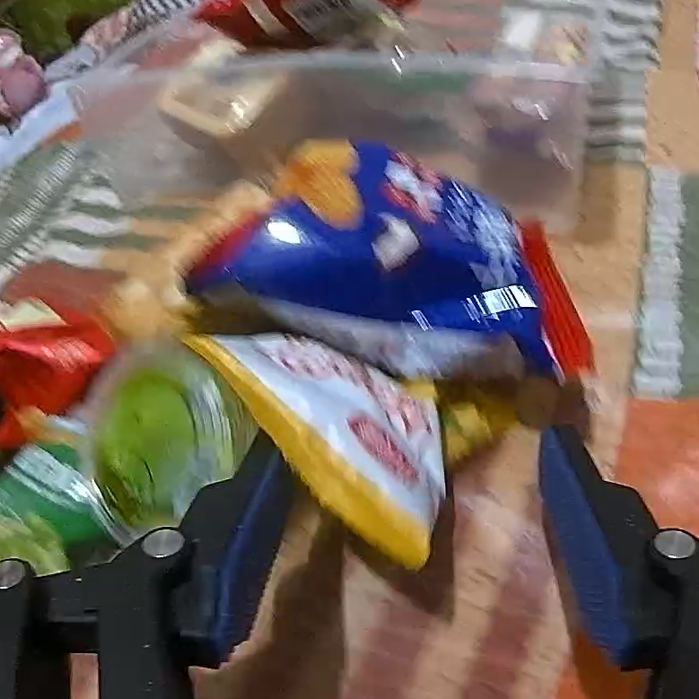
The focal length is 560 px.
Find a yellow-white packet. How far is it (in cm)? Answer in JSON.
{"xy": [359, 435], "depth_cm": 10.7}
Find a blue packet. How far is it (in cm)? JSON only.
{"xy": [413, 245], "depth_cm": 13.9}
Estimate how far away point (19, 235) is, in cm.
28.7
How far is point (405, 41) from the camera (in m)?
0.243
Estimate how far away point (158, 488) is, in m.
0.119
